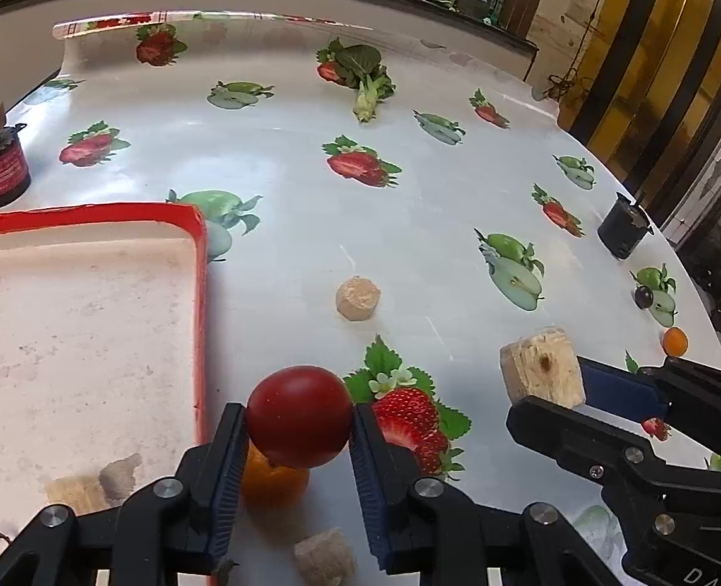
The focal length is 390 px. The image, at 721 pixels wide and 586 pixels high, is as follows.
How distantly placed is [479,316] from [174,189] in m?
0.26

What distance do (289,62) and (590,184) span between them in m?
0.51

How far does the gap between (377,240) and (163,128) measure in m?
0.25

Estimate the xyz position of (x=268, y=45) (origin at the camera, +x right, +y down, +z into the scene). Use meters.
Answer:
(-0.119, -0.367, 0.477)

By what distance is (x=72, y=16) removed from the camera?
2.534ft

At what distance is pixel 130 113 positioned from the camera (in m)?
0.35

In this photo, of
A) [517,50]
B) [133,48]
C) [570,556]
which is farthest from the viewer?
[517,50]

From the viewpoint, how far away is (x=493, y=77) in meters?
0.60

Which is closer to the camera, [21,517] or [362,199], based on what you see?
[21,517]

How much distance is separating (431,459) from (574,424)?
11.0 centimetres

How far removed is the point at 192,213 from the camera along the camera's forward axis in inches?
9.09

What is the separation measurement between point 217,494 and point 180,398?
0.410ft

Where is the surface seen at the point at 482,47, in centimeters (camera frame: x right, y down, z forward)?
(47.8, -88.4, 116.3)

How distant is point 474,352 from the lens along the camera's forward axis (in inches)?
10.25

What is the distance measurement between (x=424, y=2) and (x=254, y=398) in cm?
136.4

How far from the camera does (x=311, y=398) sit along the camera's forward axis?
109 millimetres

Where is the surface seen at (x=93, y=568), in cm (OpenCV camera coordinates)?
(-5.4, 5.9, 5.2)

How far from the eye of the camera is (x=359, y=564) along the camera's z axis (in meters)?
0.15

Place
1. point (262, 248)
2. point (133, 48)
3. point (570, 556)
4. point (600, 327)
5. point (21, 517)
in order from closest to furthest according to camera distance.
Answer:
point (570, 556), point (21, 517), point (262, 248), point (600, 327), point (133, 48)

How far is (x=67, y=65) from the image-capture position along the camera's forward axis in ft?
1.24

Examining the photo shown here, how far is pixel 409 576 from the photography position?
15.7 cm

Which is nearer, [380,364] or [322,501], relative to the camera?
[322,501]

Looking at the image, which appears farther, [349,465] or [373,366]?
[373,366]
